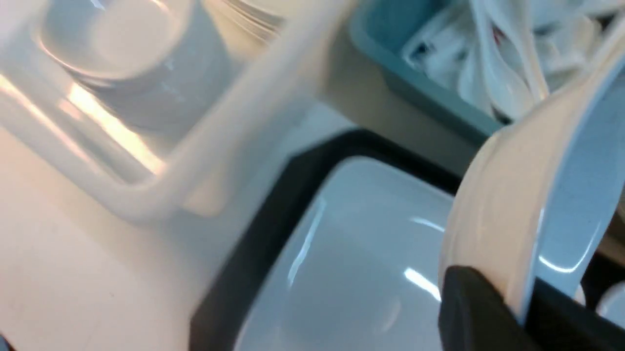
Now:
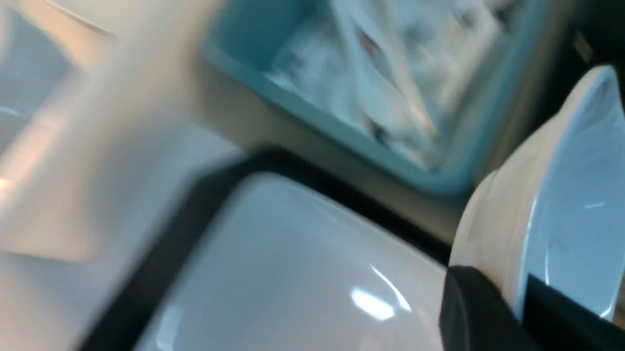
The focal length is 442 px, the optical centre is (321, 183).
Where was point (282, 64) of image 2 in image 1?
[412, 50]
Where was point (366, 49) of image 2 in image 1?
[496, 43]
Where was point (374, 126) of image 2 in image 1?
[498, 119]
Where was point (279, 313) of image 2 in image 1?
[391, 283]
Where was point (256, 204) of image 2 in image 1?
[374, 182]
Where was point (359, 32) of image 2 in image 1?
[492, 26]
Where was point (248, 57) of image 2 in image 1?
[382, 43]
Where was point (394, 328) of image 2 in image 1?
hidden
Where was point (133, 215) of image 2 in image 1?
[261, 179]
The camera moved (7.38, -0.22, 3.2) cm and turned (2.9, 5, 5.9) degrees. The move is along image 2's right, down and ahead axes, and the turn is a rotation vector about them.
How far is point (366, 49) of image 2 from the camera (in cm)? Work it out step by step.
Match in image 1: (496, 43)
Lens distortion: small
Without the rotation = (496, 43) rotated by (-2.9, -5, -5.9) degrees = (437, 56)
Disparity in x = 437 − 366 = 71 px
Pixels from centre = 437 − 321 = 116 px
Depth = (focal length × move right − pixels from centre × move ahead) / disparity = (442 × 7.38 − 116 × 3.2) / 71 = (3261.96 − 371.2) / 71 = 2890.76 / 71 = 40.7 cm
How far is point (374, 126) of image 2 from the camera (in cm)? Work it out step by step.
Match in image 1: (498, 119)
Lens distortion: small
Without the rotation = (498, 119) rotated by (-2.9, -5, -5.9) degrees = (448, 128)
Disparity in x = 448 − 374 = 74 px
Pixels from centre = 448 − 321 = 127 px
Depth = (focal length × move right − pixels from centre × move ahead) / disparity = (442 × 7.38 − 127 × 3.2) / 74 = (3261.96 − 406.4) / 74 = 2855.56 / 74 = 38.6 cm
